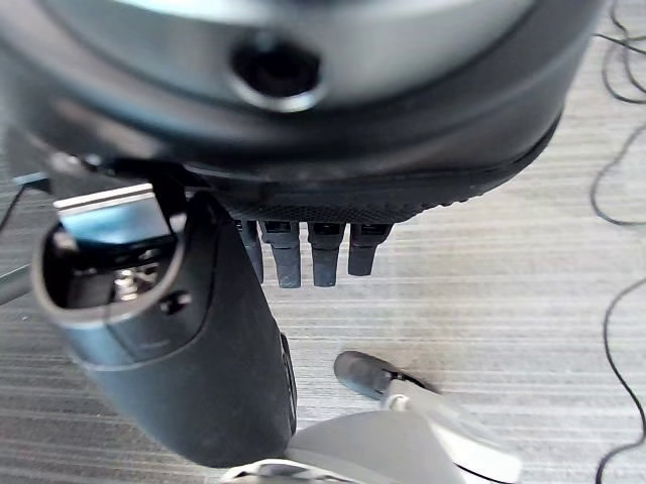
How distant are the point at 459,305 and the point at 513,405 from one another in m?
0.20

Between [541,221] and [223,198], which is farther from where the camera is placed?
[541,221]

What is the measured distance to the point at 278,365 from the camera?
0.287ft

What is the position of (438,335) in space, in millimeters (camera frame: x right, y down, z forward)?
(225, 160, 591)

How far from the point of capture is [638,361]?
20.83 inches

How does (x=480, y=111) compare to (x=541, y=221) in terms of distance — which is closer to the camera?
(x=480, y=111)

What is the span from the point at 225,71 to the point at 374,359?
0.58 m

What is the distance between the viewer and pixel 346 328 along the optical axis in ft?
2.04

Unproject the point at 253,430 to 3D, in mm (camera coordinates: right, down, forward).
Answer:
(-20, 52, 90)

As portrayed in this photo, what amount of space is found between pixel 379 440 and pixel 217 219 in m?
0.19

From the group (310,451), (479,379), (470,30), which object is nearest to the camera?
(470,30)

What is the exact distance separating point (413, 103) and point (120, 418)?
0.82 m

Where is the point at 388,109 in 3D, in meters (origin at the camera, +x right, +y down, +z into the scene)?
(0.012, -0.026, 0.054)

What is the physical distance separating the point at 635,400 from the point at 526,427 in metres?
0.19

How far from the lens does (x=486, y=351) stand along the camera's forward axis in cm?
57.4

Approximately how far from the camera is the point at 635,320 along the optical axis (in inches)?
21.32

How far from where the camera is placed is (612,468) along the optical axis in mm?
510

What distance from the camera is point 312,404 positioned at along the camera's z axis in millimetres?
610

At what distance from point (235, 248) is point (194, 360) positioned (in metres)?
0.02

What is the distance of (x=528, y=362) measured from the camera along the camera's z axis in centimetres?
56.1

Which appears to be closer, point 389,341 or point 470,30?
point 470,30

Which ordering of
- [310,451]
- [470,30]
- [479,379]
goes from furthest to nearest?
[479,379], [310,451], [470,30]

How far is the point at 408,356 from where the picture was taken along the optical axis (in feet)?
1.95
